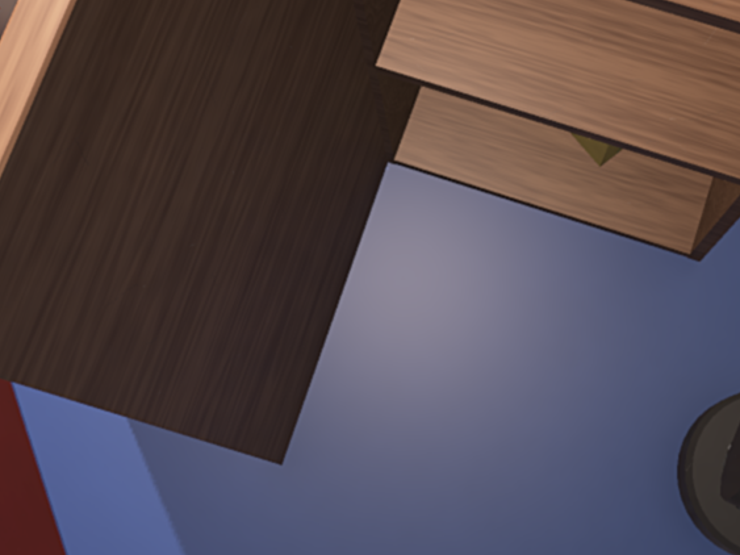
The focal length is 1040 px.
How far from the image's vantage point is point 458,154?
751 millimetres

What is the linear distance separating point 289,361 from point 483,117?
0.794 ft

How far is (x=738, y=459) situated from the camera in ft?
1.83

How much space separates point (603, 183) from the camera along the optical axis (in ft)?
2.41

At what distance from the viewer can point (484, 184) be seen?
744 mm

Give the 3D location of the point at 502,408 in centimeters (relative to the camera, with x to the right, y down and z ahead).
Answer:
(9.2, 9.1, 71.5)

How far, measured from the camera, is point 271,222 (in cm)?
50.4

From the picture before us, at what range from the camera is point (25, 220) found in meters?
0.28

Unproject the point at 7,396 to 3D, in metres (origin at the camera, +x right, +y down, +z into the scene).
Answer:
(-0.437, 0.144, 1.290)

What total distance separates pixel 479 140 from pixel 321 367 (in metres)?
0.20

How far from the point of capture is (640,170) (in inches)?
28.97

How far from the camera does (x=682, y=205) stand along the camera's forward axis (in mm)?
727

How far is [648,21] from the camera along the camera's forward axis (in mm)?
591

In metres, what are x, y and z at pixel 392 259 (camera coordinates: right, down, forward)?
(0.016, -0.013, 0.747)

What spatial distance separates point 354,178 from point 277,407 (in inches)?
5.93
